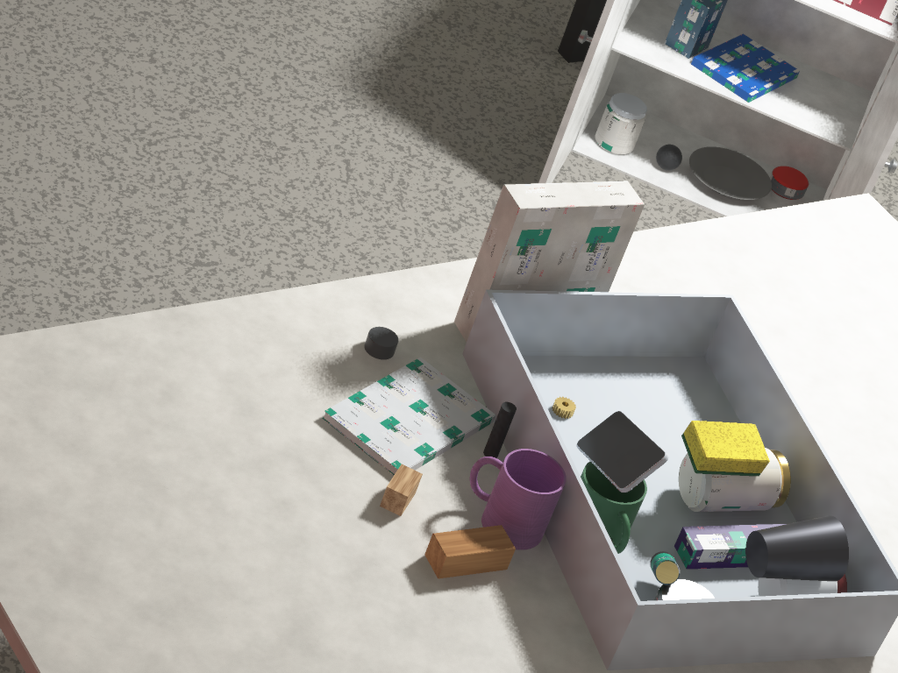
0.13 metres: is the sponge near (725,449) wider than that?
Nope
Guess the length of the sponge near (725,449).
0.11 metres
the depth at the sponge near (725,449)?
3.13 metres
